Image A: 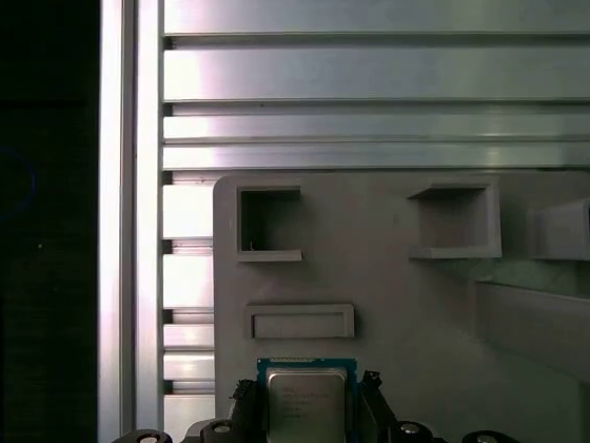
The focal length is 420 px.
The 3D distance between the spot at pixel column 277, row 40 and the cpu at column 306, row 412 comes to 20.5 cm.
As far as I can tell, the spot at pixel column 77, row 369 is 105.4 cm from the camera.
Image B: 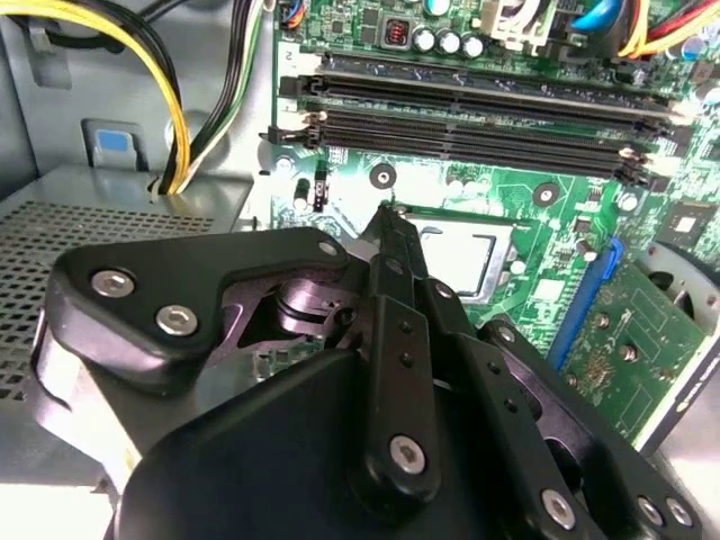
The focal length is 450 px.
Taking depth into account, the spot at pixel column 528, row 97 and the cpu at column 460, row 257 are 8.4 cm apart.
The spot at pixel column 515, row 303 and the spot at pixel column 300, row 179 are 12.9 cm apart.
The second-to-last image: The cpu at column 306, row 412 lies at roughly 14.3 cm from the camera.
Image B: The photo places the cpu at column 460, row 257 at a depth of 21.6 cm.
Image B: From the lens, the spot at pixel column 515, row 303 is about 23.7 cm away.
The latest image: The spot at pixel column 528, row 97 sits 15.1 cm from the camera.
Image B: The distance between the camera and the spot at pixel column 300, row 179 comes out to 19.9 cm.
